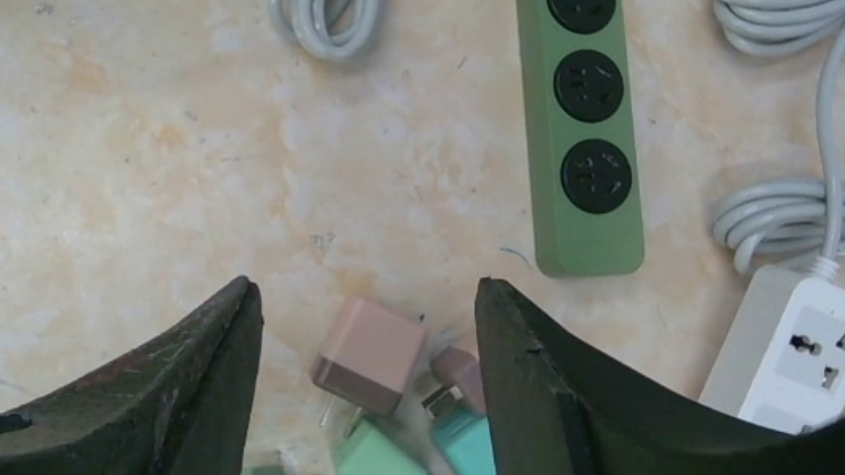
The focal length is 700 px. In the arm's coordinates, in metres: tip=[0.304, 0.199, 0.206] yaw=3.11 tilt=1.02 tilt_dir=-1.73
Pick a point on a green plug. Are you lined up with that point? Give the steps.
Green plug: pixel (379, 472)
Spot straight below the gripper: (299, 291)
Offset right in the image ≈ 0.031 m
Offset up in the image ≈ -0.076 m
Image right, in the arm's axes = (cos(yaw), sin(yaw)) = (cos(3.11), sin(3.11)) = (-1.000, 0.032)
Image up, in the arm's axes = (-sin(yaw), cos(yaw)) = (-0.032, -1.000)
Move = offset right · image right + offset up · image up = 0.031 · (-1.000, 0.032) + (-0.076) · (-0.032, -1.000) = (-0.029, 0.077) m
Target = tip + move = (0.304, 0.199) + (-0.029, 0.077) = (0.275, 0.276) m
Length of the move = √((-0.029)² + 0.077²) = 0.082 m
Lined up (within 0.02 m)? 0.082 ≥ 0.02, so no
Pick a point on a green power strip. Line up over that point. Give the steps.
Green power strip: pixel (573, 40)
Spot straight below the gripper: (299, 291)
Offset right in the image ≈ 0.130 m
Offset up in the image ≈ 0.124 m
Image right, in the arm's axes = (cos(yaw), sin(yaw)) = (cos(3.11), sin(3.11)) = (-1.000, 0.032)
Image up, in the arm's axes = (-sin(yaw), cos(yaw)) = (-0.032, -1.000)
Move = offset right · image right + offset up · image up = 0.130 · (-1.000, 0.032) + 0.124 · (-0.032, -1.000) = (-0.134, -0.120) m
Target = tip + move = (0.304, 0.199) + (-0.134, -0.120) = (0.170, 0.079) m
Length of the move = √((-0.134)² + (-0.120)²) = 0.180 m
Lined up before moving (within 0.02 m)? 0.180 ≥ 0.02, so no
